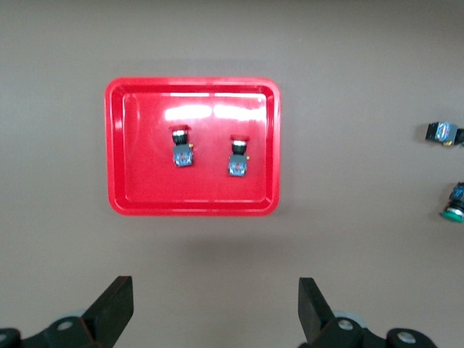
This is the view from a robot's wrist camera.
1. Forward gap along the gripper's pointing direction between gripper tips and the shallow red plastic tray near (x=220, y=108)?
About 0.406 metres.
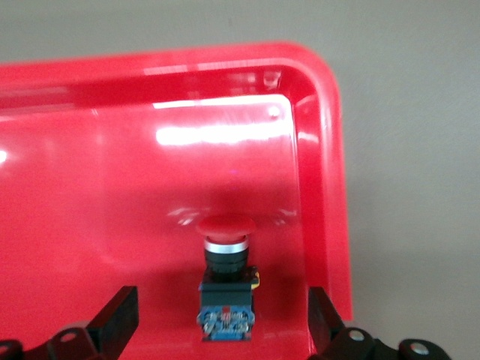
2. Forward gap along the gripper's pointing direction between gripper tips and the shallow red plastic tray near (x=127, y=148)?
About 0.046 metres.
